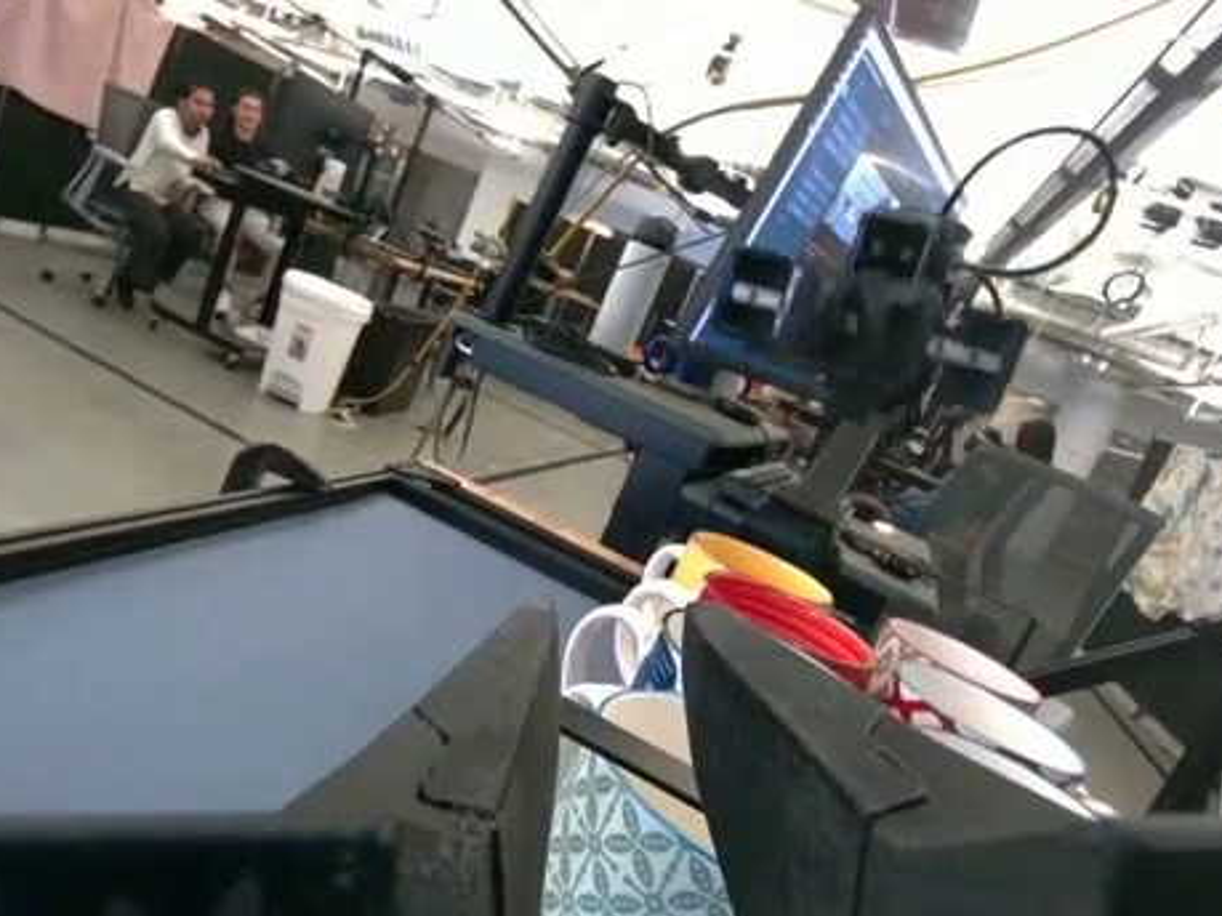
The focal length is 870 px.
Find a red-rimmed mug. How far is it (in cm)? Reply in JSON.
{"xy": [818, 627], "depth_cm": 42.3}
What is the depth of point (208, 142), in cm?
392.0
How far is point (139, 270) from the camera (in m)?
3.85
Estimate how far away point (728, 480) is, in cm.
115.4
